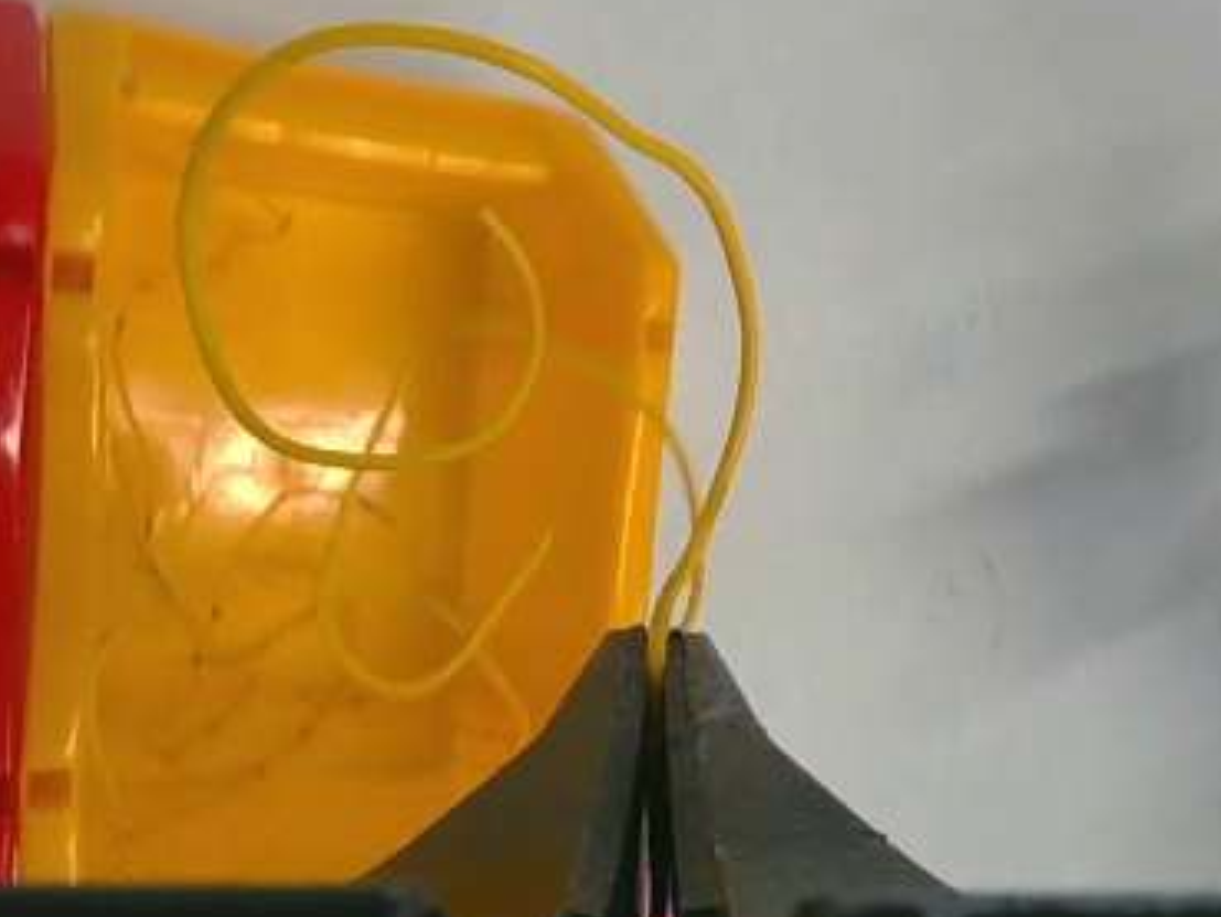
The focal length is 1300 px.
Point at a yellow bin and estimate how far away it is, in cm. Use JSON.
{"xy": [564, 259], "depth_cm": 29.5}
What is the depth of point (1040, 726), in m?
0.446
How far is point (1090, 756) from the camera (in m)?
0.460
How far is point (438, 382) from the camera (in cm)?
32.8
